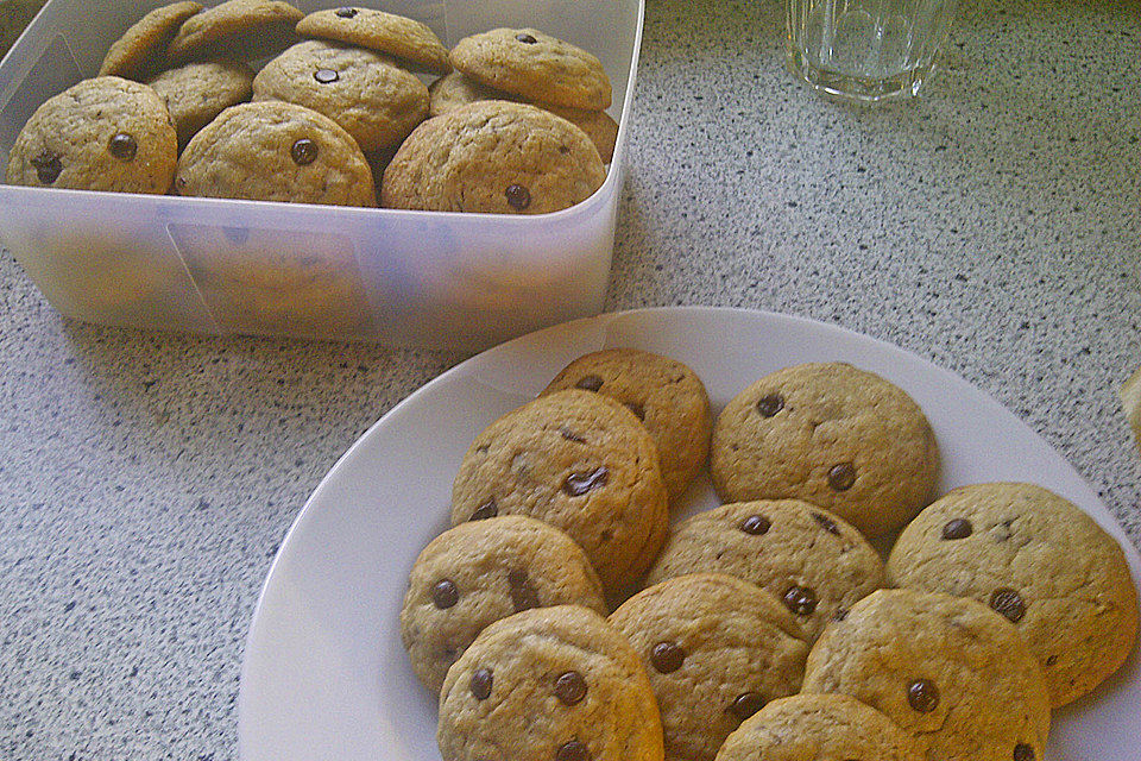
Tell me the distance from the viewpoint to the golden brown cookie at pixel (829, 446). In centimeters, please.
41.6
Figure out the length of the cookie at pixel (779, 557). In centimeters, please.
6.3
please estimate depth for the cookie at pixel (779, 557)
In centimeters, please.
39.0
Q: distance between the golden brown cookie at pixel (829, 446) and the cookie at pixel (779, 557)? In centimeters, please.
4.5
